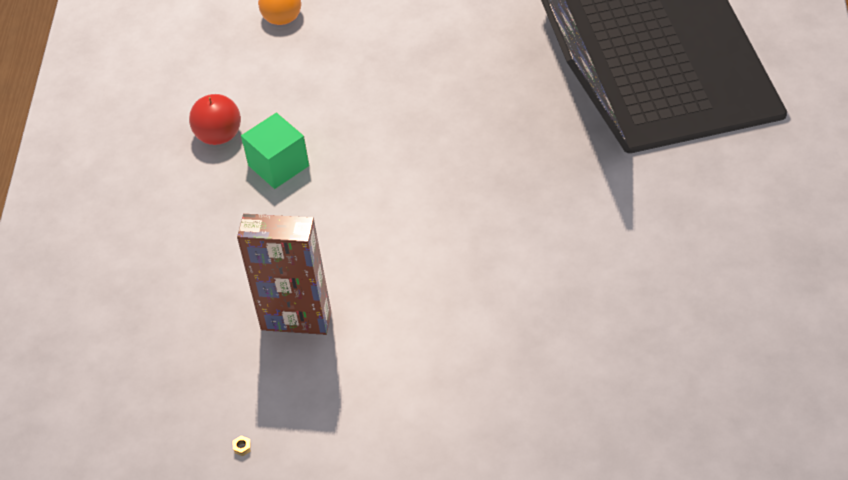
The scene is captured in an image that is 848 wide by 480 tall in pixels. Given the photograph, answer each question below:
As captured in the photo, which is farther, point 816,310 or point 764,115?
point 764,115

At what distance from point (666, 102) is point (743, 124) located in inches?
4.32

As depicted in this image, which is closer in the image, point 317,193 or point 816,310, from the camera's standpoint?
point 816,310

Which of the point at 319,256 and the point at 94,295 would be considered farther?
the point at 94,295

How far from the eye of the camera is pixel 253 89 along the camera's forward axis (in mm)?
2200

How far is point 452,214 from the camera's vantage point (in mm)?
2030

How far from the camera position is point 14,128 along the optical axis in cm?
341.8

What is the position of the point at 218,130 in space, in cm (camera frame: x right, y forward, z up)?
(-28.0, 209.3, 14.9)

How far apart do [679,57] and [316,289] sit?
66.6 centimetres

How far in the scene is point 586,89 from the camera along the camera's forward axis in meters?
1.957

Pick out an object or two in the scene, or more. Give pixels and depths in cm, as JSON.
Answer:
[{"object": "nut", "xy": [238, 443], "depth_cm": 182.5}, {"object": "cube", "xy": [275, 150], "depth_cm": 204.0}]

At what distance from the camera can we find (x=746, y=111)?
2.095 meters

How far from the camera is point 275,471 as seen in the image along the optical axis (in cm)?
180.3

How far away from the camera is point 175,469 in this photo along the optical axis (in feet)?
5.949

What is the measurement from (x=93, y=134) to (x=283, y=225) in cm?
49.8

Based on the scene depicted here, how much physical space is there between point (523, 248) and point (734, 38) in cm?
47.5

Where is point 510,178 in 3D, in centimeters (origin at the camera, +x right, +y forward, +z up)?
(11.6, 206.3, 8.3)

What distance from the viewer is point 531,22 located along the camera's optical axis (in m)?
2.249
